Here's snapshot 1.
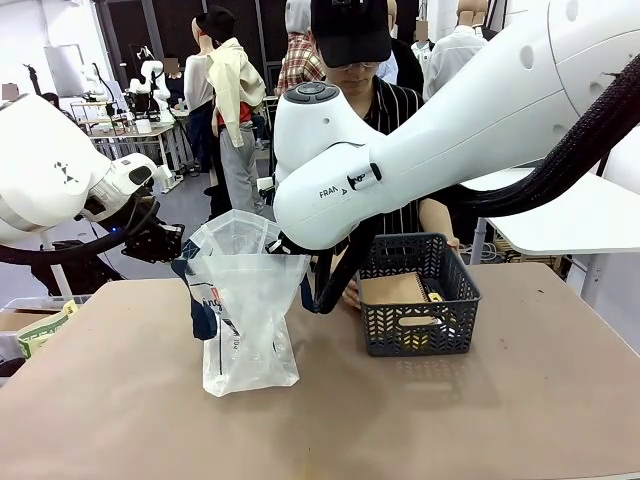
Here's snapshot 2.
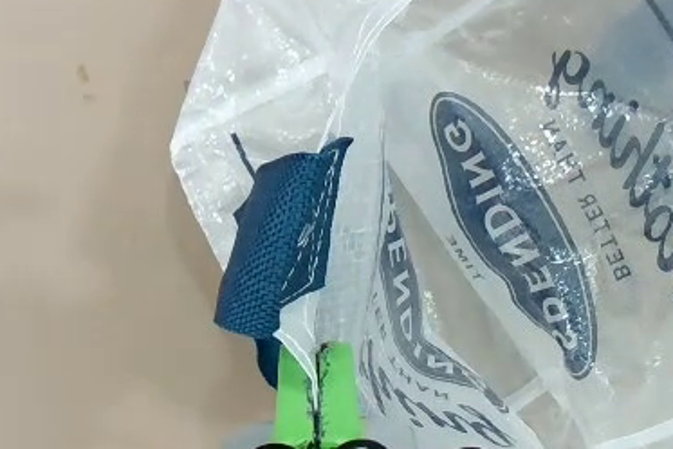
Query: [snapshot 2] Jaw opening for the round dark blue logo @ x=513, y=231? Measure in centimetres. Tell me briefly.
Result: The width of the round dark blue logo @ x=513, y=231 is 4.3cm.
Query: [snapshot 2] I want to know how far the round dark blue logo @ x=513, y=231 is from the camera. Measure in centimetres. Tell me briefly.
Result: Seen from the camera, the round dark blue logo @ x=513, y=231 lies at a depth of 30.5cm.
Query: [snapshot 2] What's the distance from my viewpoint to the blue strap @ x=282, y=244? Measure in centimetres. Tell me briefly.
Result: Measured from the camera, the blue strap @ x=282, y=244 is 13.7cm away.
